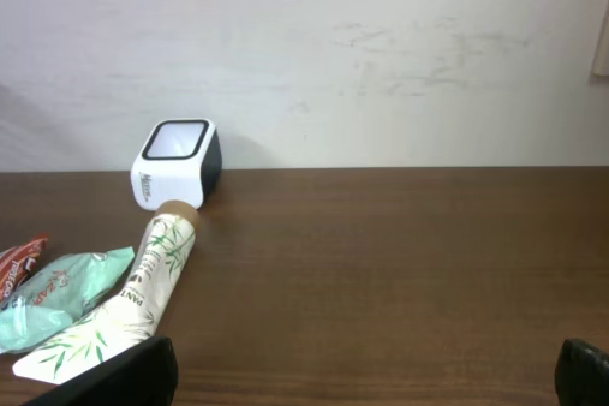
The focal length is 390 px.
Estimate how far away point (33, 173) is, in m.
0.625
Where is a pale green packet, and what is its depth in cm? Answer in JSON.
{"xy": [64, 290], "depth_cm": 31.6}
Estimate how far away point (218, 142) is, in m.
0.567
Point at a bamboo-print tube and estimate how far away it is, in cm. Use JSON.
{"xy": [120, 323], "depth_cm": 28.9}
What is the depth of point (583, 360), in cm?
8.4
